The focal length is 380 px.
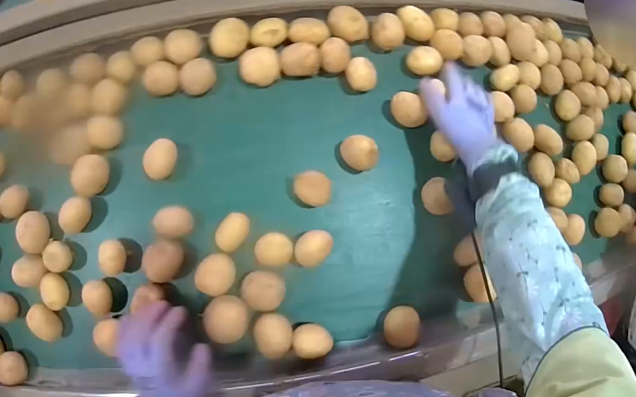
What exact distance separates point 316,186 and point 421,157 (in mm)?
177

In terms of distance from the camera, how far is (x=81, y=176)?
0.448m

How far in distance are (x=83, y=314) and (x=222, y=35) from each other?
18.67 inches

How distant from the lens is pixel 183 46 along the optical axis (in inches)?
19.69

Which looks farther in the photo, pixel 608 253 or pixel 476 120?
pixel 608 253

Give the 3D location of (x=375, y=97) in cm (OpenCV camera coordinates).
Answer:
(9.4, -16.2, 59.3)

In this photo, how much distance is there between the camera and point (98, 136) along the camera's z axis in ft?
1.563

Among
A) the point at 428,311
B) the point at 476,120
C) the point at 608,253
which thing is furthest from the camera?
the point at 608,253

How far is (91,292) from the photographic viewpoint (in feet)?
1.484

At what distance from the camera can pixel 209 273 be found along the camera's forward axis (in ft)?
1.550

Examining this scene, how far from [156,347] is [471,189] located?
42.2 cm

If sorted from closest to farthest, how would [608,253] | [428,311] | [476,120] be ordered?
[476,120] → [428,311] → [608,253]

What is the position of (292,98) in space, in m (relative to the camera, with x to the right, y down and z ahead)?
(-0.038, -0.154, 0.571)

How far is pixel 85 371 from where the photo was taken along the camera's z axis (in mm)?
480

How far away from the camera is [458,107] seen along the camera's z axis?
49.2cm

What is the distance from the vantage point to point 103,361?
495 mm

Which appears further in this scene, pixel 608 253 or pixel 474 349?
pixel 608 253

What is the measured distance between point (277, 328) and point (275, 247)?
106mm

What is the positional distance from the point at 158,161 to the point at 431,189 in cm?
38.5

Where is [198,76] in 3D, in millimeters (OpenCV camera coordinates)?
(-168, -173, 499)

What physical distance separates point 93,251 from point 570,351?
59.9 centimetres

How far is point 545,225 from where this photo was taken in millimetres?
362
